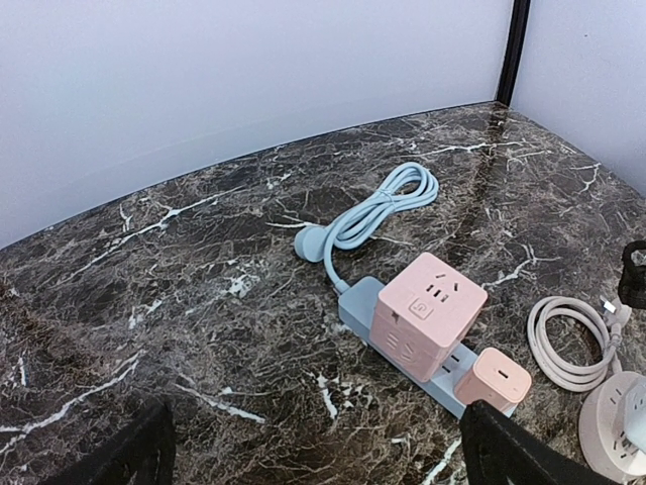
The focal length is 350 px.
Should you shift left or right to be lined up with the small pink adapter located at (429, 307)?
Right, judging by the image.
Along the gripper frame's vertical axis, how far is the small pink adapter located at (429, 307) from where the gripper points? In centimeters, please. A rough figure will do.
Shift 4 centimeters down.
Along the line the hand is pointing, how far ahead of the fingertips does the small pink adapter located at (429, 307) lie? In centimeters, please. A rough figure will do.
About 12 centimeters along the axis.
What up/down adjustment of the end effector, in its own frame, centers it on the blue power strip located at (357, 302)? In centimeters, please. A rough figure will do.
Move the gripper 8 centimeters down.
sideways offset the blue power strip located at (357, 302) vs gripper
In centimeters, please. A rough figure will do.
It comes to 3 centimeters right.
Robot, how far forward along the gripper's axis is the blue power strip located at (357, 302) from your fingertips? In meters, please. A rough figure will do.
Close to 0.18 meters.
